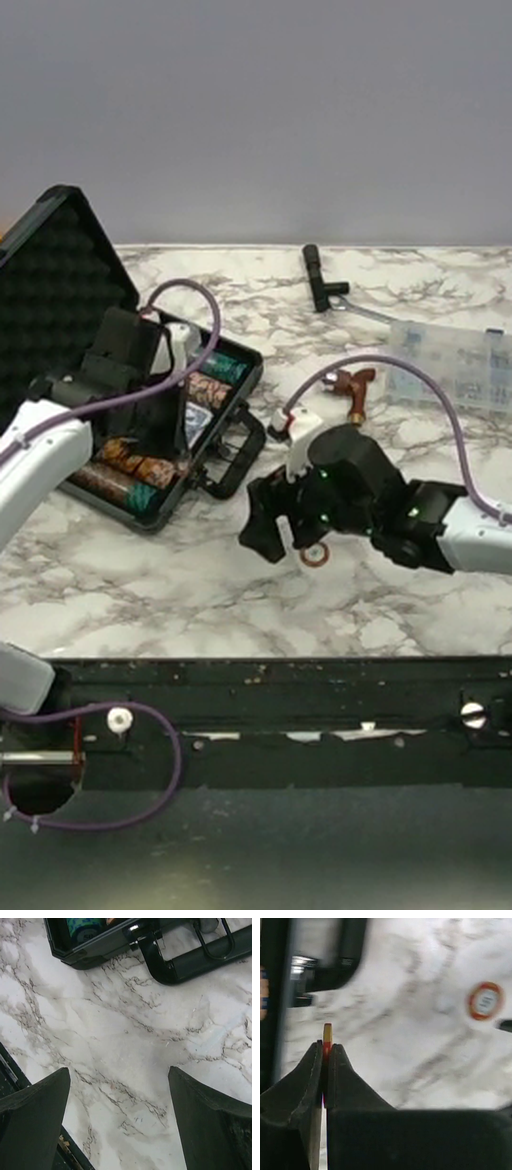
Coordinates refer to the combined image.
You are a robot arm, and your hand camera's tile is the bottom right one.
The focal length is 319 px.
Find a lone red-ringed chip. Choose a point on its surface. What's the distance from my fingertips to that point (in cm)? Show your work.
Where the fingertips would meet: at (327, 1051), depth ≈ 14.9 cm
Lone red-ringed chip: at (484, 1000), depth ≈ 31.2 cm
Ahead = object depth − fingertip depth = 31.2 − 14.9 = 16.3 cm
Right of the fingertips ≈ 14.8 cm
Down from the fingertips ≈ -3.0 cm
Distance = √(ahead² + right² + down²) = √(16.3² + 14.8² + (-3.0)²) = 22.2 cm
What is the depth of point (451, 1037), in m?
0.317
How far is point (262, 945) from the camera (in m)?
0.213
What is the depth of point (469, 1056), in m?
0.331
